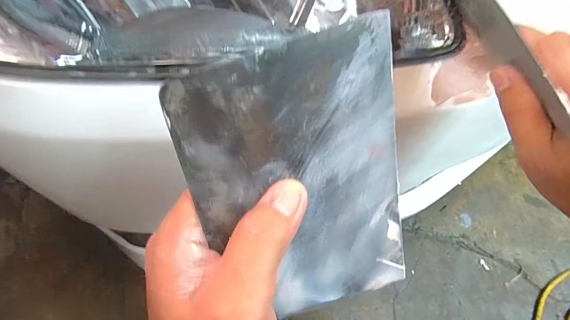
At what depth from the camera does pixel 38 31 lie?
20.1 centimetres

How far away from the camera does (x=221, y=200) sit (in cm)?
14.6

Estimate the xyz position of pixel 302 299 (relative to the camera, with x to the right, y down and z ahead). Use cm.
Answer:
(0.9, 7.4, 17.5)

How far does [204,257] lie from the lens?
0.14 metres

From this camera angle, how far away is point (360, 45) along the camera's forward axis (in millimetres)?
140

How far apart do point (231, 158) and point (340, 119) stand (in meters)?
0.05

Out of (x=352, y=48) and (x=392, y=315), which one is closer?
(x=352, y=48)

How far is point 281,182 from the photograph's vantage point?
0.479 ft

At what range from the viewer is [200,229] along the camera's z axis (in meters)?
0.15

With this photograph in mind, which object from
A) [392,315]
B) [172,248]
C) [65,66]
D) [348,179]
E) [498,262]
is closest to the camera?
[172,248]

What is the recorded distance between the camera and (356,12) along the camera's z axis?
0.803 feet

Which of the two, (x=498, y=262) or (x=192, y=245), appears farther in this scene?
(x=498, y=262)

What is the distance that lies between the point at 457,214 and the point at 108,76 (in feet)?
3.07

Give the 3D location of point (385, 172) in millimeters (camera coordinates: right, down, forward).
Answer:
(49, 6, 163)

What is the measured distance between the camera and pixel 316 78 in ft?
0.46

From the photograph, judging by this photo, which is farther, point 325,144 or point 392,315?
point 392,315

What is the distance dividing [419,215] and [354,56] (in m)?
0.87

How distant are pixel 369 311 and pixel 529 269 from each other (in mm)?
440

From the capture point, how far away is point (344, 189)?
0.528 feet

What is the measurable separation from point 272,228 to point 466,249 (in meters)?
0.90

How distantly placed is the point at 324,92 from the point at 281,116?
0.02m

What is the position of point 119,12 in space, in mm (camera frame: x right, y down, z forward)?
(-119, -106, 247)

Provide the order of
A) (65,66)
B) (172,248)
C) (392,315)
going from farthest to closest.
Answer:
(392,315)
(65,66)
(172,248)
